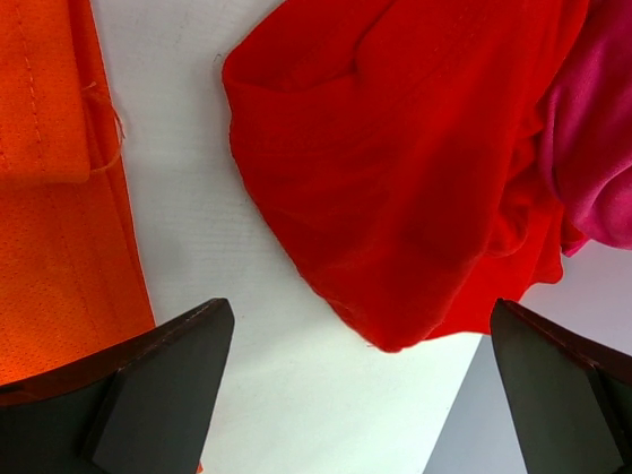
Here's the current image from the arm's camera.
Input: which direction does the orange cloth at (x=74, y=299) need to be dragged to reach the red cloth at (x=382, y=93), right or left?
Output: right
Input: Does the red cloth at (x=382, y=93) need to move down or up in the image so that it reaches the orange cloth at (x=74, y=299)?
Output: down
